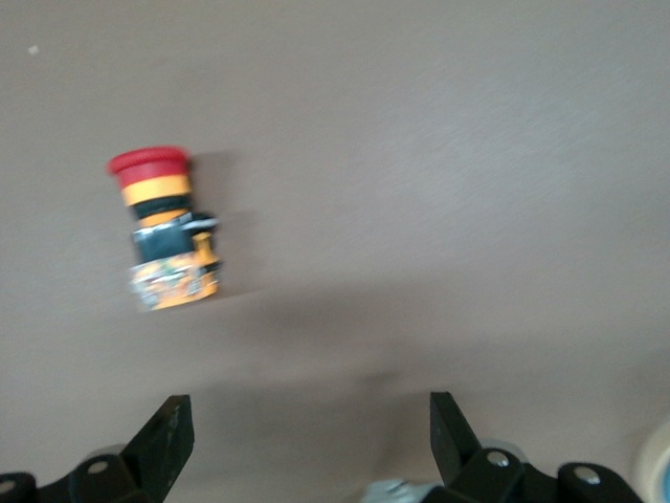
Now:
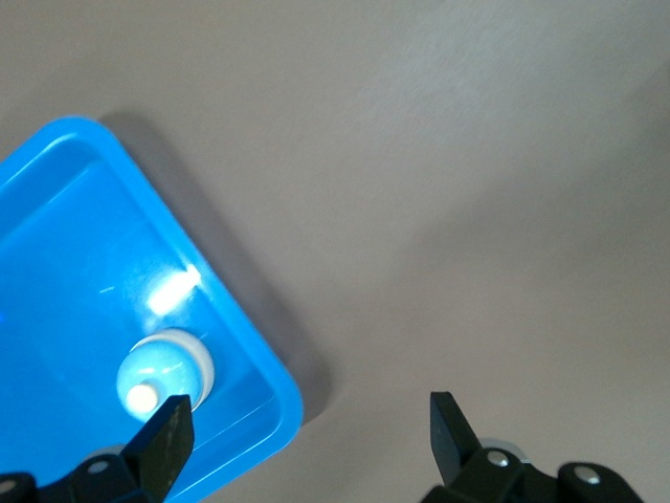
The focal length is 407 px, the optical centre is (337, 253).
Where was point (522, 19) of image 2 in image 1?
[227, 365]
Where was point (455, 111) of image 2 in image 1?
[130, 418]
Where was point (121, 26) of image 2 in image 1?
out of view
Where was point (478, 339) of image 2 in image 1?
out of view
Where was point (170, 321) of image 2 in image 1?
out of view
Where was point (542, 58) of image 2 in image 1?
[232, 414]
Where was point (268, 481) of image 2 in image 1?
out of view
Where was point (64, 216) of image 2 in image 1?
out of view
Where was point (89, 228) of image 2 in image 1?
out of view
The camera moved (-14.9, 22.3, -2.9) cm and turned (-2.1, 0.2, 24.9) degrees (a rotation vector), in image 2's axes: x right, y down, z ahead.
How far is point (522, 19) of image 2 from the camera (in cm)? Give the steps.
Match in image 1: (227, 365)
Lens distortion: small
Corrected for the turn = (227, 365) rotated by (2.1, -0.2, -24.9) degrees = (280, 385)
Parallax in y = 385 - 19 = 366 px
Pixels from centre = 385 - 253 = 132 px
Depth = (focal length · move down - pixels from centre · move ahead) / parallax = (407 · 22.3 - 132 · (-2.9)) / 366 = (9076.1 - (-382.8)) / 366 = 9458.9 / 366 = 25.8 cm
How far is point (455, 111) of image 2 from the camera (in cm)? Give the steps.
Match in image 1: (130, 418)
Lens distortion: small
Corrected for the turn = (130, 418) rotated by (2.1, -0.2, -24.9) degrees = (216, 472)
Parallax in y = 472 - 111 = 361 px
Pixels from centre = 472 - 253 = 219 px
Depth = (focal length · move down - pixels from centre · move ahead) / parallax = (407 · 22.3 - 219 · (-2.9)) / 361 = (9076.1 - (-635.1)) / 361 = 9711.2 / 361 = 26.9 cm
